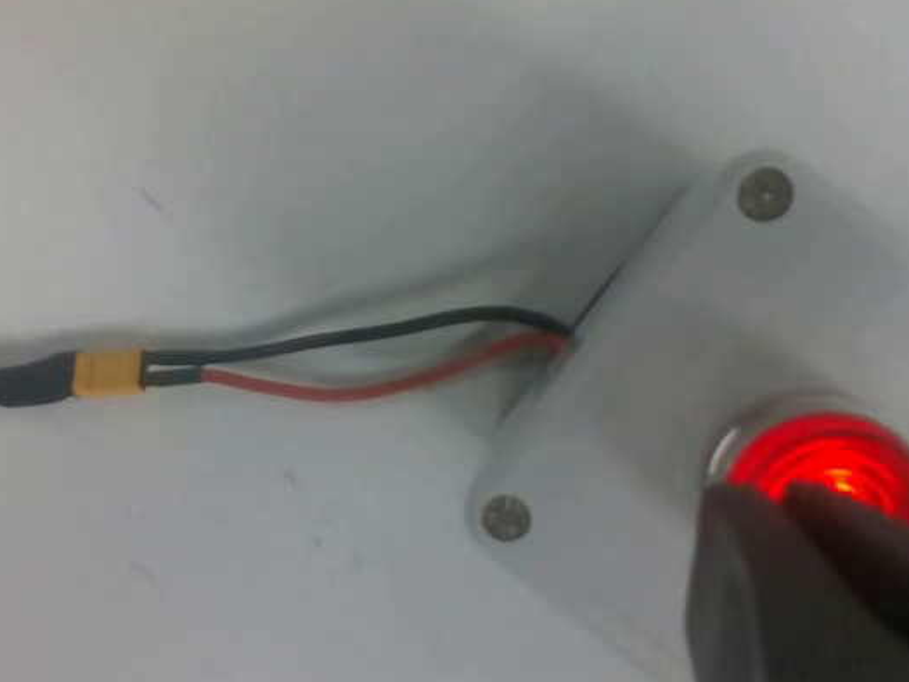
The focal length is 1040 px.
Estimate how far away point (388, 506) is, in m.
0.227
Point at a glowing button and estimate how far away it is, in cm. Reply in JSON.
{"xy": [823, 449], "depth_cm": 13.3}
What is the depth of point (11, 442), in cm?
24.2
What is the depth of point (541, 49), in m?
0.211
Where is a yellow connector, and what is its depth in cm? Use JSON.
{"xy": [108, 373], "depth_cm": 23.0}
